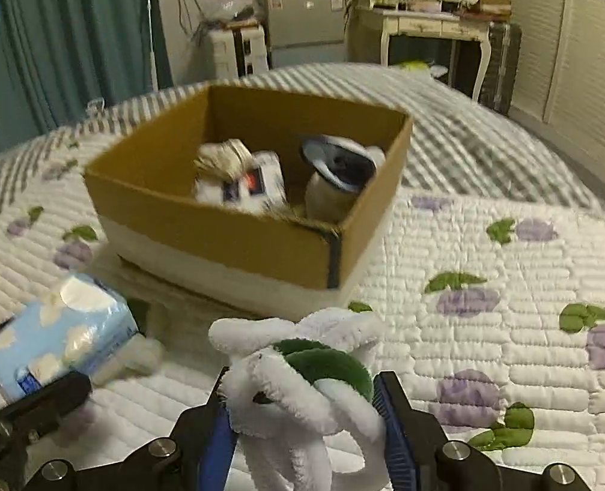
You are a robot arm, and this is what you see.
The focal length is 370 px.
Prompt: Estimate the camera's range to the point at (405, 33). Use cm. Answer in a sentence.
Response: The depth of the point at (405, 33) is 173.5 cm.

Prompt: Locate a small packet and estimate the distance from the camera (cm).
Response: (244, 186), 30.6 cm

